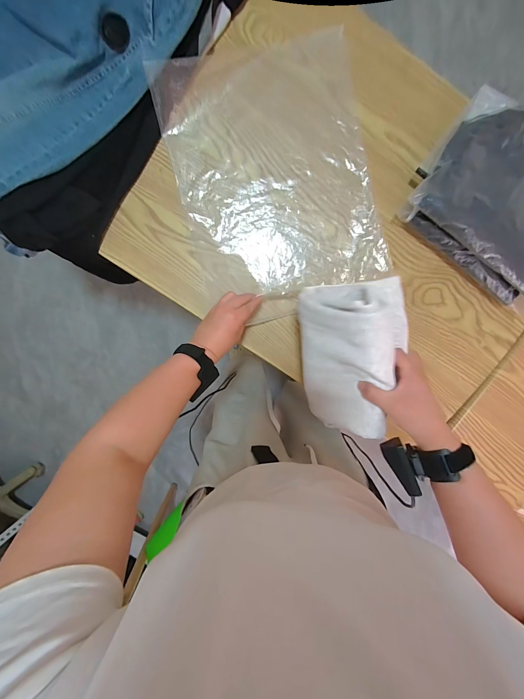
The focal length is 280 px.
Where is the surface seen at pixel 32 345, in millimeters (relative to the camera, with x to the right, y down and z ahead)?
(-1050, -18, 1302)

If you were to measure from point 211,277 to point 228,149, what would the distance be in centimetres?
22.8

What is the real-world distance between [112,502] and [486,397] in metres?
0.673

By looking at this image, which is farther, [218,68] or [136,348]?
[136,348]

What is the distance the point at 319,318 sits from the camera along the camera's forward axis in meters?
0.373

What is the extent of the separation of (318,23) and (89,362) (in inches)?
53.36

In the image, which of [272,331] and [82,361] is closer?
[272,331]

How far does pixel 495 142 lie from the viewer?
0.458 meters

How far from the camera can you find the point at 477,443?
590mm

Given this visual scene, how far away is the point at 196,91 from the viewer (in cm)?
49.2

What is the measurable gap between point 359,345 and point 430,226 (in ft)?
1.006

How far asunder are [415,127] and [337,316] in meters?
0.437

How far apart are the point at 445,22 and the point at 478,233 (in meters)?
1.265

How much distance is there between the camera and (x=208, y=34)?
1.522ft

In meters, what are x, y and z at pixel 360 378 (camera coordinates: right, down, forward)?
(0.133, 0.039, 0.382)

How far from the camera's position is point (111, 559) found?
0.736 feet

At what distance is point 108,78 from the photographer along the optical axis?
18.22 inches

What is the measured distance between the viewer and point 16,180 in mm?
460

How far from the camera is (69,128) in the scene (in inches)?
18.59

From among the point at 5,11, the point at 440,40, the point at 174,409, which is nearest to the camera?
the point at 174,409

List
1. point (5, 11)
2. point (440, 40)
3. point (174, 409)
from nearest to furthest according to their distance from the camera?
point (174, 409) → point (5, 11) → point (440, 40)

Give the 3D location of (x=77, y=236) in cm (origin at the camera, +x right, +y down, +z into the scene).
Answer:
(-35.3, -21.6, 54.3)
